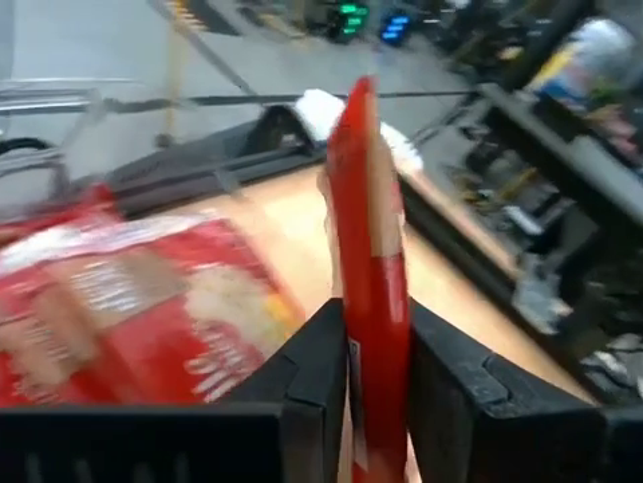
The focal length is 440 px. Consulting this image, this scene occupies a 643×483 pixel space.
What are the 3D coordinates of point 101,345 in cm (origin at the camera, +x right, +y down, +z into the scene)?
(-7.6, 3.6, 15.1)

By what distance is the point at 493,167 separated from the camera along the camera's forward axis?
12.493 feet

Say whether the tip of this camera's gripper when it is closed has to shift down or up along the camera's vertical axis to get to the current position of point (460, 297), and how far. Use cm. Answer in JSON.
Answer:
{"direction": "down", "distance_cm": 4.2}

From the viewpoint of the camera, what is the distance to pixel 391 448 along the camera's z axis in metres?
0.084

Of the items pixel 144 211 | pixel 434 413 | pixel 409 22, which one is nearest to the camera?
pixel 434 413

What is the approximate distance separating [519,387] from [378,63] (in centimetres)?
508.4

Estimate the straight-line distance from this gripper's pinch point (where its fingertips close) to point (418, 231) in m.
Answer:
0.436

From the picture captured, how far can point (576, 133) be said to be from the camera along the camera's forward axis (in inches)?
31.29

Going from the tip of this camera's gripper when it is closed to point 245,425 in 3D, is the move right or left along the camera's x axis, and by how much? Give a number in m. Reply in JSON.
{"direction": "left", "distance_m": 0.018}

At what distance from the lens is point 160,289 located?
173mm

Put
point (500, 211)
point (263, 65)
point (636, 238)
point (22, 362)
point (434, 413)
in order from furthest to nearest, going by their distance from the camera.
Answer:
point (500, 211) > point (263, 65) > point (636, 238) > point (22, 362) > point (434, 413)

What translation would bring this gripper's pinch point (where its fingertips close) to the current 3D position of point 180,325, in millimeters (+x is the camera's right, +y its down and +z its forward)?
(-66, 12, 57)

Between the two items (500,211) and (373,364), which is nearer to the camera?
(373,364)

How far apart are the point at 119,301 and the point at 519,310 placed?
458mm

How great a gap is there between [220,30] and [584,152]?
2.828 meters

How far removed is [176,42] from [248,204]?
8.163 feet

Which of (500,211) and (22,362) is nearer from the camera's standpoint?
(22,362)

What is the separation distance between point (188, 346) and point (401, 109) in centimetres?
408.0

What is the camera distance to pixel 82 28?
2081mm

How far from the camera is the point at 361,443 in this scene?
0.085m

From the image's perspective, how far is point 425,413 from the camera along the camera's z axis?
77 mm

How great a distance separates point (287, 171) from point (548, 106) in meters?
0.610

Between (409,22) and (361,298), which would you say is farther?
(409,22)

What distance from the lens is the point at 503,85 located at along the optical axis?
835 millimetres

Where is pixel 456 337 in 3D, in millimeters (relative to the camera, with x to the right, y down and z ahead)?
(25, 18, 79)

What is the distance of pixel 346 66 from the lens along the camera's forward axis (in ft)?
13.391

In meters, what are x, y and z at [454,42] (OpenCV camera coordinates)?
(1.593, -2.373, 5.145)
